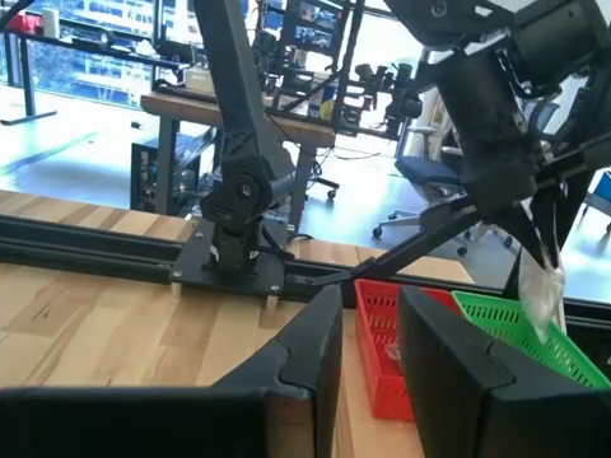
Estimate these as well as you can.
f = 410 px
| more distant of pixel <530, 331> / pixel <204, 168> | Pixel <204, 168>. |
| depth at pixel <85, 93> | 13.2 feet. |
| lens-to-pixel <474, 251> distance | 9.7 feet. |
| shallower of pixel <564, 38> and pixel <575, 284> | Pixel <564, 38>. |
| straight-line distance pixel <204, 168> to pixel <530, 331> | 8.6 feet. |
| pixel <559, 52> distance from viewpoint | 1.0 feet. |
